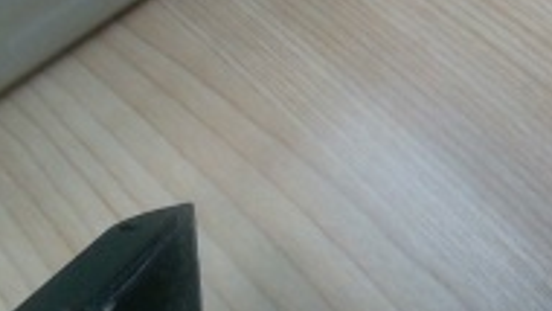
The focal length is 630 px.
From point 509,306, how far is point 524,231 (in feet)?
0.054

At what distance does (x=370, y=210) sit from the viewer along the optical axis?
0.129 meters

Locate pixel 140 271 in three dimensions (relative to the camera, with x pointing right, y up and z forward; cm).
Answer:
(-1.6, -1.4, 7.8)

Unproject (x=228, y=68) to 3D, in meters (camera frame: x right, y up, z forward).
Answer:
(-0.011, 0.021, 0.160)

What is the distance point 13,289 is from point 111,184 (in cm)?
2.9

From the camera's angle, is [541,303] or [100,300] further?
[541,303]

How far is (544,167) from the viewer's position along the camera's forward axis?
0.414 feet

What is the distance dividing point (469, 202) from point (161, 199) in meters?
0.066

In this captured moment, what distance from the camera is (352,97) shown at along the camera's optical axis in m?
0.147

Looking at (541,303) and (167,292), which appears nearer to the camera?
(167,292)

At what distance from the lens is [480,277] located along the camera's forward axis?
11.6 centimetres

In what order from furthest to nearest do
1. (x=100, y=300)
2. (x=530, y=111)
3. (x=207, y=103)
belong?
(x=207, y=103), (x=530, y=111), (x=100, y=300)

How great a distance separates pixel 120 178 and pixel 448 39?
0.272 ft

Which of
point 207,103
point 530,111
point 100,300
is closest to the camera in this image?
point 100,300

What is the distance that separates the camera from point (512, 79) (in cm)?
14.0

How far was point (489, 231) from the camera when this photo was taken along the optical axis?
121 mm

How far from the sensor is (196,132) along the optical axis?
0.151 meters

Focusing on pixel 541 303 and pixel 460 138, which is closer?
pixel 541 303

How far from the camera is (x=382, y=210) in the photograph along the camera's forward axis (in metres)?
0.129

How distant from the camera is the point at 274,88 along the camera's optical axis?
153 mm

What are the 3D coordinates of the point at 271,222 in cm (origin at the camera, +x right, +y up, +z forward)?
(-0.1, -1.4, 13.3)

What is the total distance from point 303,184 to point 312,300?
2.7 centimetres

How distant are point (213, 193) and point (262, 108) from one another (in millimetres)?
24
